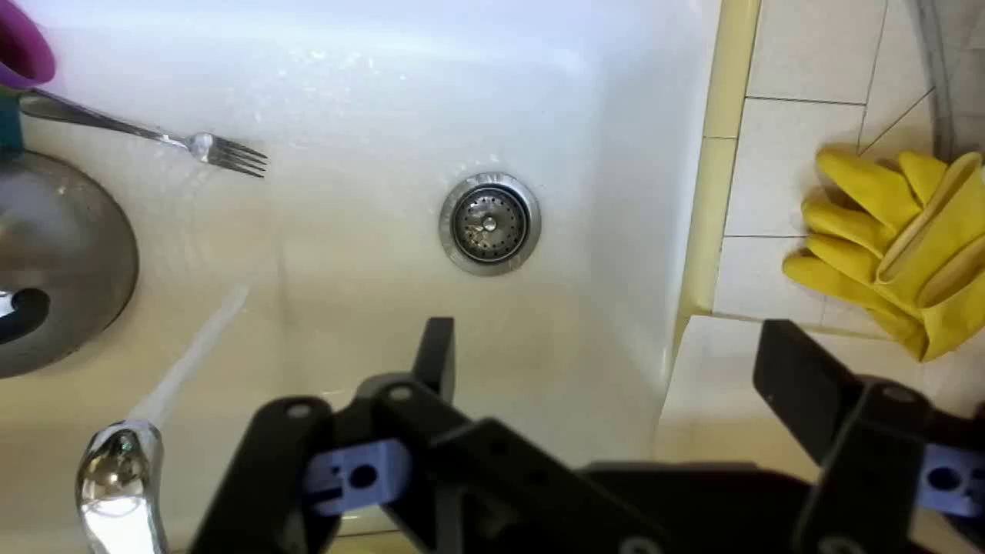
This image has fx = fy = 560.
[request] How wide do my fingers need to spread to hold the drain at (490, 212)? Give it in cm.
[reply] 10.9 cm
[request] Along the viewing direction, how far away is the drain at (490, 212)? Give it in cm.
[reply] 60.3 cm
